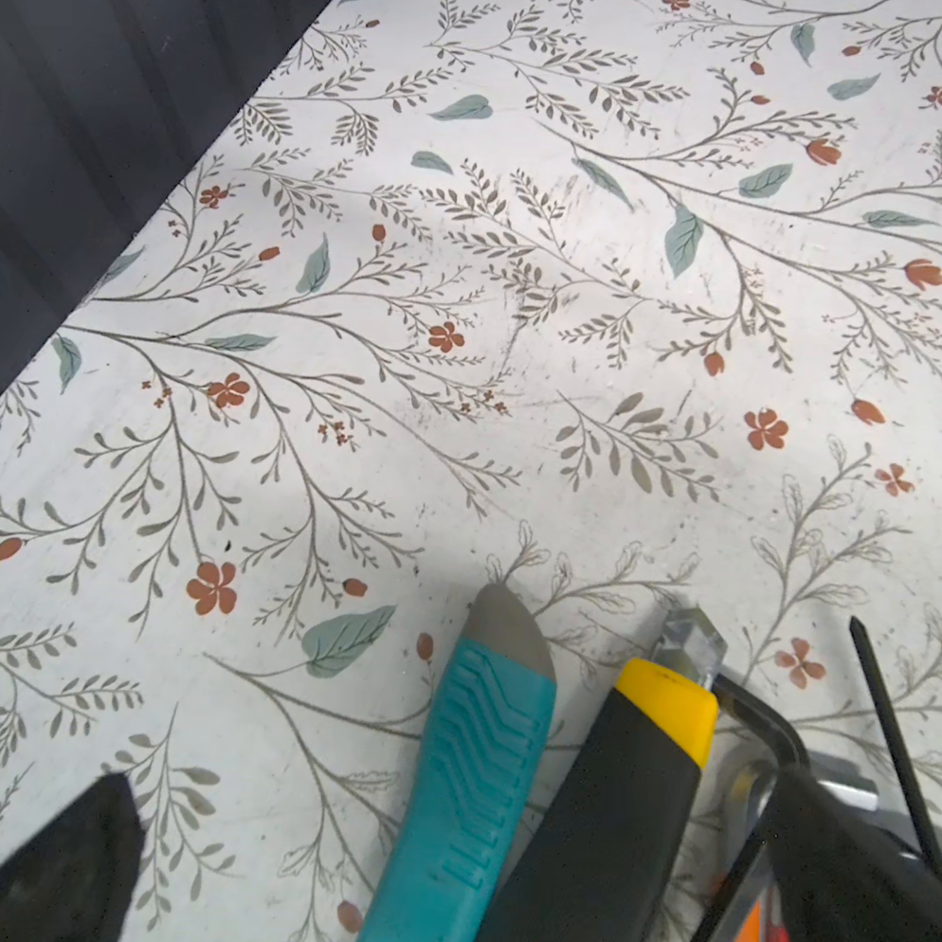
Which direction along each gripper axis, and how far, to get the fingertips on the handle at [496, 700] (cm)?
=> 1.5 cm right, 6.1 cm down, 7.6 cm forward
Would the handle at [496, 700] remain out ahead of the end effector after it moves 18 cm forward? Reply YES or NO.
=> NO
